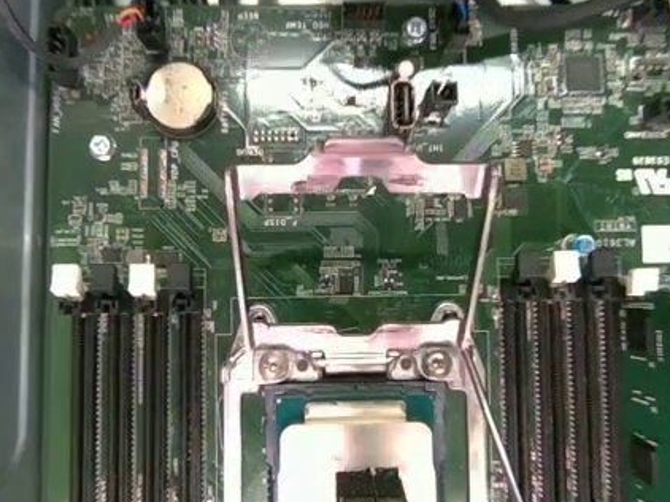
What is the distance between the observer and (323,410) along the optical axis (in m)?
0.177

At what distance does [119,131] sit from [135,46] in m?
0.026

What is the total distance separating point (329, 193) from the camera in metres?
0.187

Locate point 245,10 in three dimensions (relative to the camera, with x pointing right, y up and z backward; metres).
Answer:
(-0.027, 0.074, -0.191)

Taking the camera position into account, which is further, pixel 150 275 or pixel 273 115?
pixel 273 115

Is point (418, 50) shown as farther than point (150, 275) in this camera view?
Yes

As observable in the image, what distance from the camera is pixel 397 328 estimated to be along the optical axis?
18.3cm

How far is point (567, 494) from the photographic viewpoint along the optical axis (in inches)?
7.13

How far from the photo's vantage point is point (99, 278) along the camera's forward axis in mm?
168

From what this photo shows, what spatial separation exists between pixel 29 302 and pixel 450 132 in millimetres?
132

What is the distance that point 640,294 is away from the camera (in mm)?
169

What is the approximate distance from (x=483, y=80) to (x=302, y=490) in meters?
0.131

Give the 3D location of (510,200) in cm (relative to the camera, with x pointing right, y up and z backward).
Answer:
(5.3, 1.5, -18.9)

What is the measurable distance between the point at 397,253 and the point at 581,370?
6.3 cm

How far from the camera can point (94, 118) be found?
18.8cm

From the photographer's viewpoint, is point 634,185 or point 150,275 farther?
point 634,185

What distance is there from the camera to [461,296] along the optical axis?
18.7 cm

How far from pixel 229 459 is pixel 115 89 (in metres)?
0.114

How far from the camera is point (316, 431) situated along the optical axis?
17.5 centimetres

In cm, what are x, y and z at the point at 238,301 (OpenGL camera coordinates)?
(-2.7, -1.4, -18.1)

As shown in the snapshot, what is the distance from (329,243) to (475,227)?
4.4 cm
